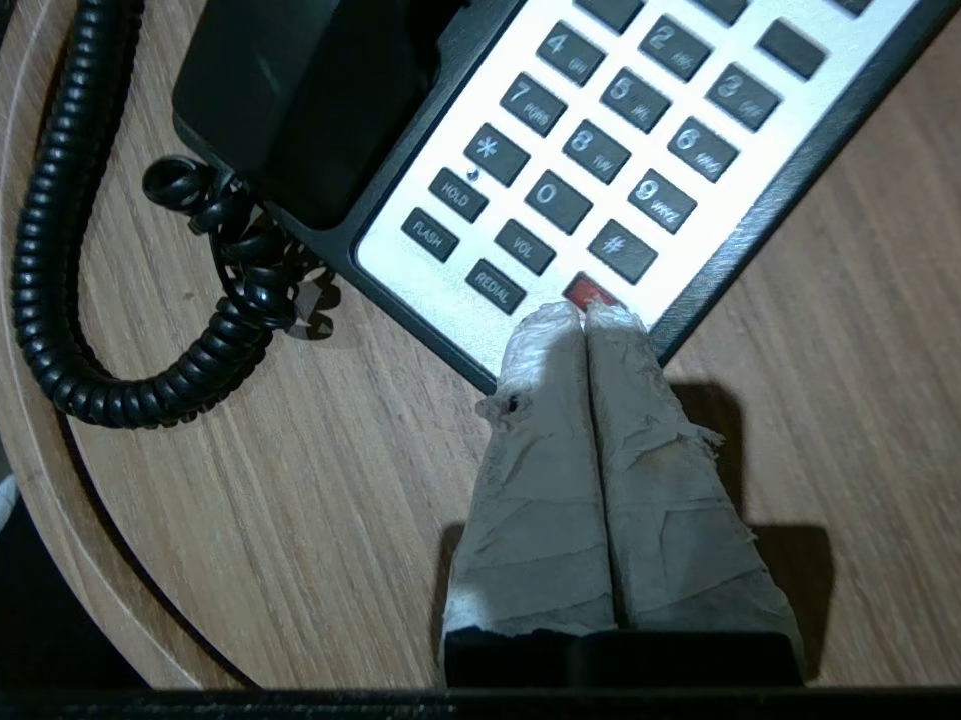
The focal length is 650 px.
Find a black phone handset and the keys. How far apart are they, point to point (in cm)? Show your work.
Black phone handset: pixel (302, 100), depth: about 14.4 cm
Keys: pixel (603, 150), depth: about 15.8 cm
Gap across the image: about 6.9 cm
Depth gap = 15.8 - 14.4 = 1.4 cm
Straight-line distance = sqrt(gap across the image^2 + depth gap^2) = sqrt(6.9^2 + 1.4^2) = 7.0 cm
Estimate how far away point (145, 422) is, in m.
0.201
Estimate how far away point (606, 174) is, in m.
0.158
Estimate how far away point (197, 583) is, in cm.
21.0
